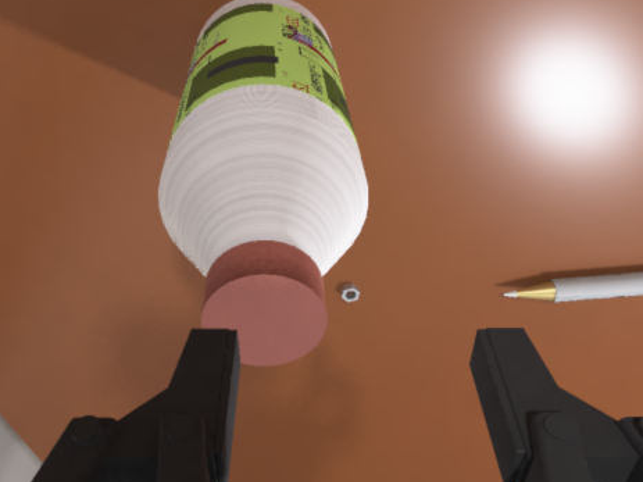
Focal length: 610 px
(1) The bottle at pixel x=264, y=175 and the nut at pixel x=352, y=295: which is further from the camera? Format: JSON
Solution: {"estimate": "nut"}
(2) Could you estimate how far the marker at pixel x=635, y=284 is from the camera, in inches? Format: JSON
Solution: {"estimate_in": 14.3}
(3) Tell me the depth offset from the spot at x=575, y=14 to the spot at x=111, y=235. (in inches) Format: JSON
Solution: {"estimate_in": 2.0}
